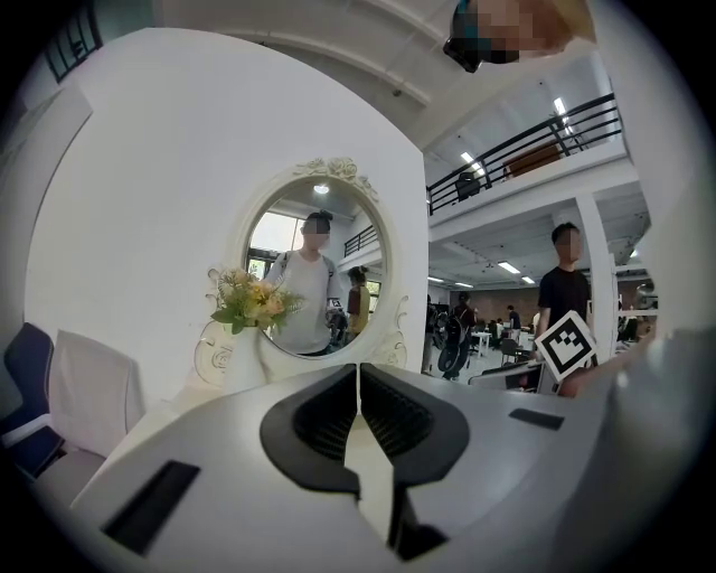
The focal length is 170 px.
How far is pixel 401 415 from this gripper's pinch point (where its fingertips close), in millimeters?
44

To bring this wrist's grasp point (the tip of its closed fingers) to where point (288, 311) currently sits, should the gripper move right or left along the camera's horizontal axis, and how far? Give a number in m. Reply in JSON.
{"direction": "left", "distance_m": 0.163}

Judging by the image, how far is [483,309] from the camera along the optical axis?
5857 mm

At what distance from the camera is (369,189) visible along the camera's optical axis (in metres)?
0.55

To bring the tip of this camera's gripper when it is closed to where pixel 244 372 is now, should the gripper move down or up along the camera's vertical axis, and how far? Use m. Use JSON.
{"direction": "down", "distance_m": 0.134}

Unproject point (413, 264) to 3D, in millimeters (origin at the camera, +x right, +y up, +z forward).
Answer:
(224, 81, 659)

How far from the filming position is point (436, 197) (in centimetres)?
344.1

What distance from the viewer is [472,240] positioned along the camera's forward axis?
308.2 centimetres

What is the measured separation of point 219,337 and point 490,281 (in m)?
7.55

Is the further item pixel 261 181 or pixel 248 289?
pixel 261 181

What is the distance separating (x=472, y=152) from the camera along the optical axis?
3.60 meters

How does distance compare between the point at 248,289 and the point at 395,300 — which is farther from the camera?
the point at 395,300

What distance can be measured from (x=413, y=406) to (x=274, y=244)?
50.1cm

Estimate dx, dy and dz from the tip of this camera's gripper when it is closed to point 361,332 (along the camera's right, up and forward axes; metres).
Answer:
(0.006, -0.105, 0.432)

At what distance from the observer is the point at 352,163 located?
512mm

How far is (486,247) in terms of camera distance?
11.282 feet

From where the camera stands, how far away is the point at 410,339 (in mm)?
628

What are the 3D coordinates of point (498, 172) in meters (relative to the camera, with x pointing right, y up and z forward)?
(2.613, 2.083, 2.247)

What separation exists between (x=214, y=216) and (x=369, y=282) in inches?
20.08

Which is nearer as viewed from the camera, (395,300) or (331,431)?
(331,431)

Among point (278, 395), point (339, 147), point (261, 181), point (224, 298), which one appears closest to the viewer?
point (278, 395)

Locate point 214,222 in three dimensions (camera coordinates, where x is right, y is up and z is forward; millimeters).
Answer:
(-372, 163, 345)

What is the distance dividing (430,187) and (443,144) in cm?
191.6

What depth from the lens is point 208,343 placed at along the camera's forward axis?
1.071 feet

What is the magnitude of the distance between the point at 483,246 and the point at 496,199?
5.715ft

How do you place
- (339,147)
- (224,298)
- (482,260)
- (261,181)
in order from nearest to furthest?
(224,298)
(261,181)
(339,147)
(482,260)

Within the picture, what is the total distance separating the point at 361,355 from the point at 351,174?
1.958 feet
